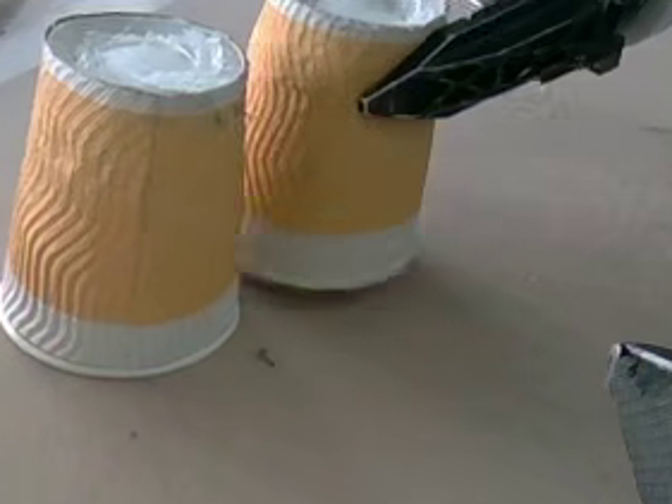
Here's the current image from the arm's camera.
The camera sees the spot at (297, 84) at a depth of 28cm.
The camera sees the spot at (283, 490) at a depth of 24cm.
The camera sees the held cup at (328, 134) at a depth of 29cm.
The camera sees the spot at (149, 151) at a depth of 23cm.
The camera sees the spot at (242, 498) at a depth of 23cm.
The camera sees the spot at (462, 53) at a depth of 28cm.
